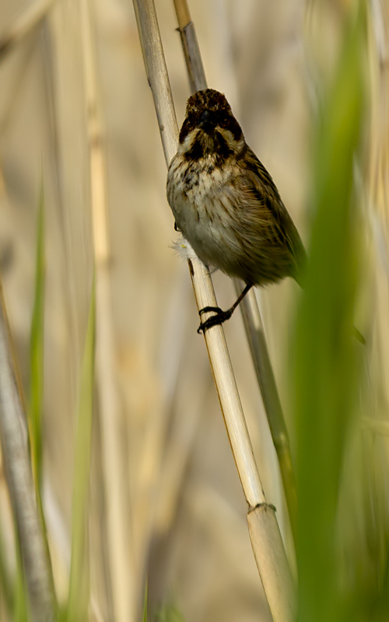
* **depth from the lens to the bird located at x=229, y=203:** 16.0 inches
